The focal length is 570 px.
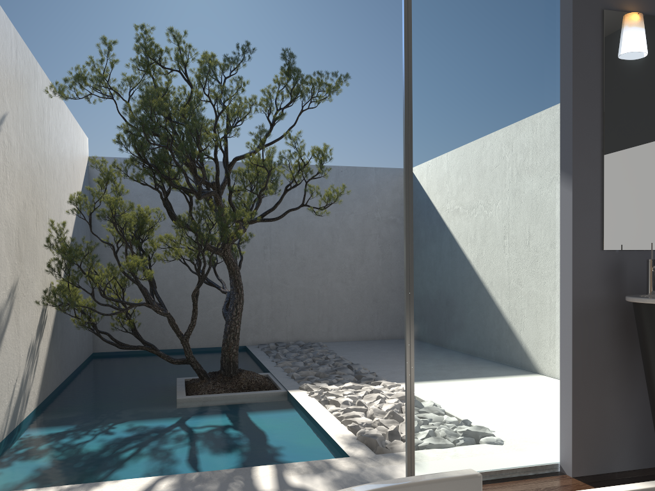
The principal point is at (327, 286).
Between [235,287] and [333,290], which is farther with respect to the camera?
[333,290]

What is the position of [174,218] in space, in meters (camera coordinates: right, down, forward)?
(-1.38, -0.61, 5.09)

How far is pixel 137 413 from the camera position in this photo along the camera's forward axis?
15.5 feet

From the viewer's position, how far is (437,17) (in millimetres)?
2875

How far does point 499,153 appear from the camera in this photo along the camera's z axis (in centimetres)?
299

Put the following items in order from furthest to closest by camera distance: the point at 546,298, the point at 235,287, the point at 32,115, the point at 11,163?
the point at 235,287, the point at 32,115, the point at 11,163, the point at 546,298

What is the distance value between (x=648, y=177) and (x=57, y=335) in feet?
17.2

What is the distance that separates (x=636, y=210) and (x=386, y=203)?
20.0ft

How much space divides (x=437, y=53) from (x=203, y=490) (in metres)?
2.53

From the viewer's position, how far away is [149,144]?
4596 millimetres

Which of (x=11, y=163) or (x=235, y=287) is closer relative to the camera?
(x=11, y=163)

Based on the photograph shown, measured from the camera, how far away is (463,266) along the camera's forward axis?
2949 mm

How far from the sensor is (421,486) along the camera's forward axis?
1.08 metres

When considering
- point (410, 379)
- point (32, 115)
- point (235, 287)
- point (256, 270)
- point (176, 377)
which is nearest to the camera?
point (410, 379)

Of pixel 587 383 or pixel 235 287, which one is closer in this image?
pixel 587 383

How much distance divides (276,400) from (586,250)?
10.0ft

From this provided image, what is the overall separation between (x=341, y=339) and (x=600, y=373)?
6.01 m

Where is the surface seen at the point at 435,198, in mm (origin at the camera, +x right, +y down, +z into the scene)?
(556, -451, 2899)

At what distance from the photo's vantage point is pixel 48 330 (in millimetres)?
5261

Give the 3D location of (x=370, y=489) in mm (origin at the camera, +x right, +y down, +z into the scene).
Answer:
(79, 375, 1045)

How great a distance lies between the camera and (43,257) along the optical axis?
201 inches

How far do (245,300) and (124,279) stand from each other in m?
3.25

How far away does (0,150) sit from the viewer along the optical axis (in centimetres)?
391
